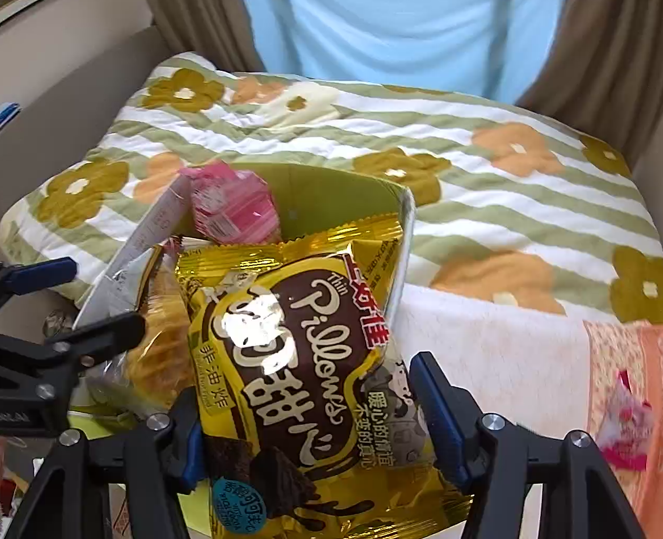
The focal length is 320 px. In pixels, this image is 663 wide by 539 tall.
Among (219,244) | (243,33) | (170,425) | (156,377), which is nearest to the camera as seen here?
(170,425)

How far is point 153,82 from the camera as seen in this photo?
939mm

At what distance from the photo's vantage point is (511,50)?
94.8 centimetres

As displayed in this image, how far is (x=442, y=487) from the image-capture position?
0.250 feet

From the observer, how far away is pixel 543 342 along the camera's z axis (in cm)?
30.3

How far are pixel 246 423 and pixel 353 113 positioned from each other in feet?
3.314

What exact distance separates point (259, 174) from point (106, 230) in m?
0.595

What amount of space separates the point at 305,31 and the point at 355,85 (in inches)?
19.46

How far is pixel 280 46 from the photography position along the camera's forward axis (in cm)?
122.7

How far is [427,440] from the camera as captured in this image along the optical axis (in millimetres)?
82

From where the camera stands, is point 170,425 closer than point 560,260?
Yes

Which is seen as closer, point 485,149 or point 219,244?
point 219,244

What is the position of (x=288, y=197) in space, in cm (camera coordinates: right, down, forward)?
(-4.6, -7.7, 33.8)

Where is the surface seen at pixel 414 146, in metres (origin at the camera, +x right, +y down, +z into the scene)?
(0.224, -0.332, 0.811)

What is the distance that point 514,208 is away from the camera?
65.0cm

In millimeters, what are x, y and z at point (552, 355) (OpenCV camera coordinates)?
(249, 94, 293)

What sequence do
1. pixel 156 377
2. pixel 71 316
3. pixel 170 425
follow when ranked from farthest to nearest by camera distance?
pixel 71 316 → pixel 156 377 → pixel 170 425

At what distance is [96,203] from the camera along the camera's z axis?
0.674 m

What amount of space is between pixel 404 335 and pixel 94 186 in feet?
2.866

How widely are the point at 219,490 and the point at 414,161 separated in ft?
2.663

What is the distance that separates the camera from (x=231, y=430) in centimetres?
7.6

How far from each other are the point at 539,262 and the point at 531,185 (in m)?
0.255
